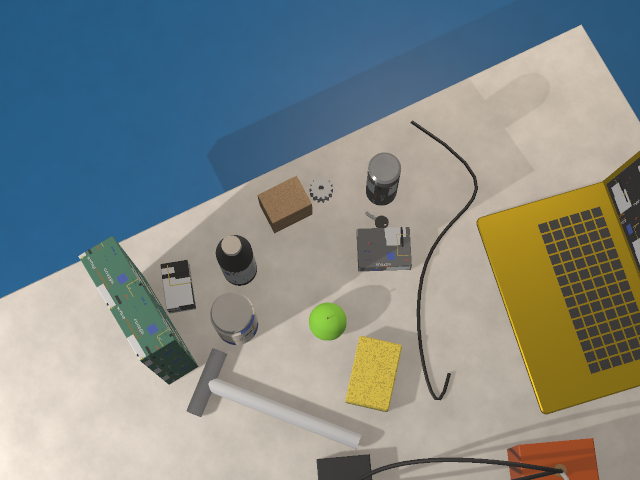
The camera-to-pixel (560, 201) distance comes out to 1.88 metres.
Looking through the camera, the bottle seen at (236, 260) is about 1.73 metres away.
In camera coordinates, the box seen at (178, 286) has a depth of 1.82 metres.
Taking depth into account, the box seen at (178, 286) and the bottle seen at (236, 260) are 0.15 metres apart.
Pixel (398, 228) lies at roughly 1.85 metres from the camera.
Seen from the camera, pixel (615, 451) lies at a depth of 1.78 metres.
